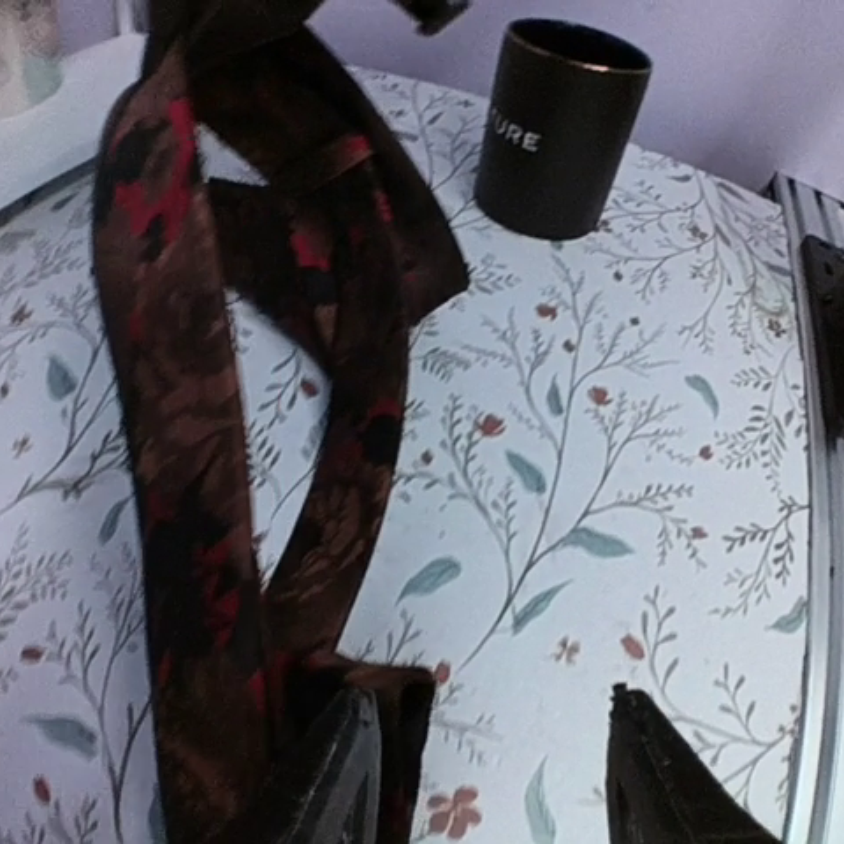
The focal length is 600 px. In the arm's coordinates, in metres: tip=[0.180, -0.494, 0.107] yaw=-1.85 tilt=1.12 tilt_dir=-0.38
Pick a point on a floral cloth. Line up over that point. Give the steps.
Floral cloth: at (595, 528)
Spot straight below the gripper: (436, 764)
Offset right in the image ≈ 0.060 m
Offset up in the image ≈ 0.092 m
Image right, in the arm's axes = (cos(yaw), sin(yaw)) = (cos(-1.85), sin(-1.85)) = (-0.276, -0.961)
Image up, in the arm's axes = (-sin(yaw), cos(yaw)) = (0.961, -0.276)
Move = offset right · image right + offset up · image up = 0.060 · (-0.276, -0.961) + 0.092 · (0.961, -0.276) = (0.072, -0.083) m
New position = tip + move = (0.180, -0.494) + (0.072, -0.083) = (0.252, -0.577) m
Length of the move = √(0.072² + (-0.083)²) = 0.110 m
Lined up before the move (within 0.02 m)? 0.110 ≥ 0.02, so no
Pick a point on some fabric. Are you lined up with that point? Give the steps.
Fabric: at (341, 250)
Spot straight below the gripper: (436, 764)
Offset right in the image ≈ -0.052 m
Offset up in the image ≈ 0.179 m
Image right, in the arm's axes = (cos(yaw), sin(yaw)) = (cos(-1.85), sin(-1.85)) = (-0.276, -0.961)
Image up, in the arm's axes = (-sin(yaw), cos(yaw)) = (0.961, -0.276)
Move = offset right · image right + offset up · image up = -0.052 · (-0.276, -0.961) + 0.179 · (0.961, -0.276) = (0.186, 0.001) m
New position = tip + move = (0.180, -0.494) + (0.186, 0.001) = (0.366, -0.493) m
Length of the move = √(0.186² + 0.001²) = 0.186 m
Lined up (within 0.02 m)? 0.186 ≥ 0.02, so no
